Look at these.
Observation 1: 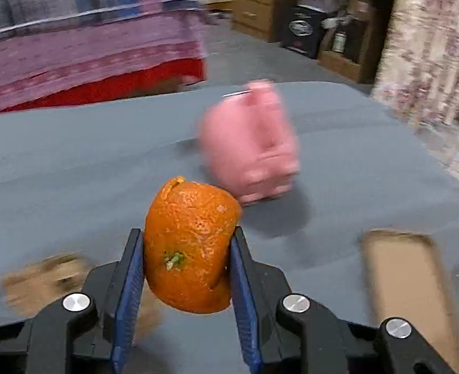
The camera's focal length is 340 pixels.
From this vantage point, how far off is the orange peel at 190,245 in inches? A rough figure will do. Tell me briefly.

About 4 inches.

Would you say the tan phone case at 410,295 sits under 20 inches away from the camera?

Yes.

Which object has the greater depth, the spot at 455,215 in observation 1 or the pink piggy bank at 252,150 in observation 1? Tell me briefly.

The spot at 455,215 in observation 1 is further.

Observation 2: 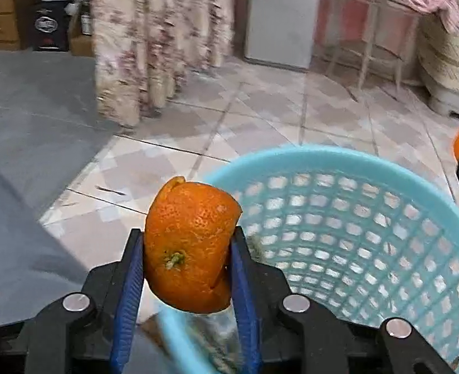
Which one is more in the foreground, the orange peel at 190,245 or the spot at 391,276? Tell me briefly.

The orange peel at 190,245 is the nearer one.

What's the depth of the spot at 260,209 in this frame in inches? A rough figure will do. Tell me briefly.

That's 13 inches.

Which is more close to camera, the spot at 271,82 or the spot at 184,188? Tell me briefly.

The spot at 184,188 is the nearer one.

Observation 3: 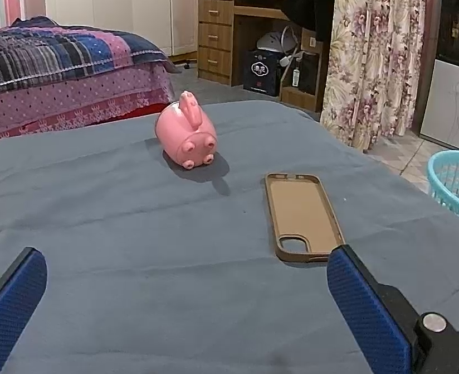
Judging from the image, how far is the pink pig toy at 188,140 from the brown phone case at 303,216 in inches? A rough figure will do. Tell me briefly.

Roughly 7 inches.

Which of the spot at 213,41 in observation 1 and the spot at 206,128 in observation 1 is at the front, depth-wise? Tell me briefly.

That's the spot at 206,128 in observation 1.

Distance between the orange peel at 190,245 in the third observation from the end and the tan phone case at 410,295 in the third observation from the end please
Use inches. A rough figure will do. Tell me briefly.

Roughly 8 inches in a straight line.

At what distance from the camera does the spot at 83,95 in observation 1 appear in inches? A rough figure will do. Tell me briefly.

About 41 inches.

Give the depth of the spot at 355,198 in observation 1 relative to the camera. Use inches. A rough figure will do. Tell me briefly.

Looks like 12 inches.

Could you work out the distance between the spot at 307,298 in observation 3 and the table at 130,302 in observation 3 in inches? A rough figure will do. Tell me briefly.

It's about 6 inches.

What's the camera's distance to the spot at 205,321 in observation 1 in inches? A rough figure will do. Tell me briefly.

8 inches from the camera.

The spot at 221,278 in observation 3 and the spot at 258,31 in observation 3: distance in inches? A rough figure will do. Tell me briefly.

98 inches

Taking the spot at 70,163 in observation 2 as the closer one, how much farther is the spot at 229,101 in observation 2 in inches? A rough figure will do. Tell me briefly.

15 inches.

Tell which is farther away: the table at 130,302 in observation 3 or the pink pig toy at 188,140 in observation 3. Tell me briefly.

The pink pig toy is further away.

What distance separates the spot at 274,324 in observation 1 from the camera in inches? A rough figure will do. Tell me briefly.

Depth: 3 inches.

